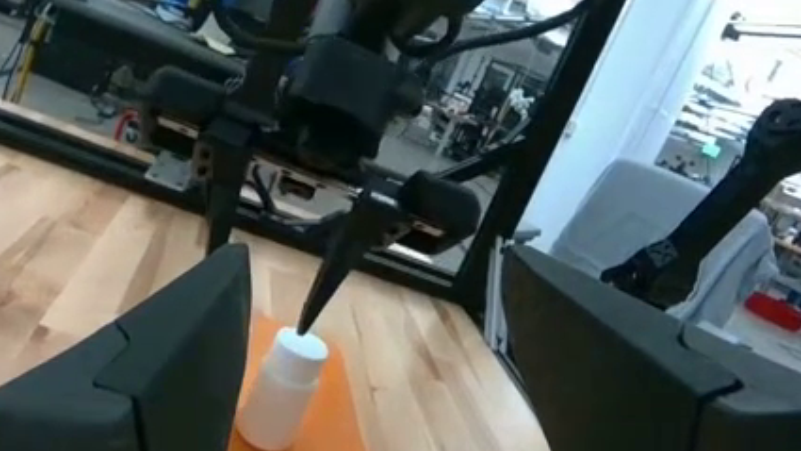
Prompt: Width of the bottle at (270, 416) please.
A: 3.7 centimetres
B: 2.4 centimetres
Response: A

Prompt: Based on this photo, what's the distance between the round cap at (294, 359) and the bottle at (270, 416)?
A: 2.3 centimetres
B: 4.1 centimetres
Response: B

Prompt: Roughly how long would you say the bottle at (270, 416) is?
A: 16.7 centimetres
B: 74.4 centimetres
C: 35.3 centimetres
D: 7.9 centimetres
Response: D

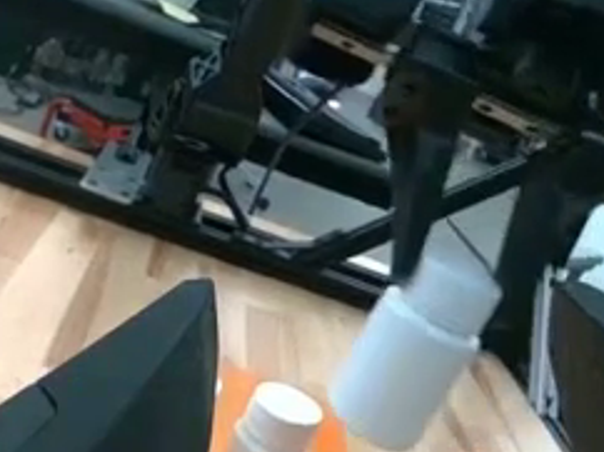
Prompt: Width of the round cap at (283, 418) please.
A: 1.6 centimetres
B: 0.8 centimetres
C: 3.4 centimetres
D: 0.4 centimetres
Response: C

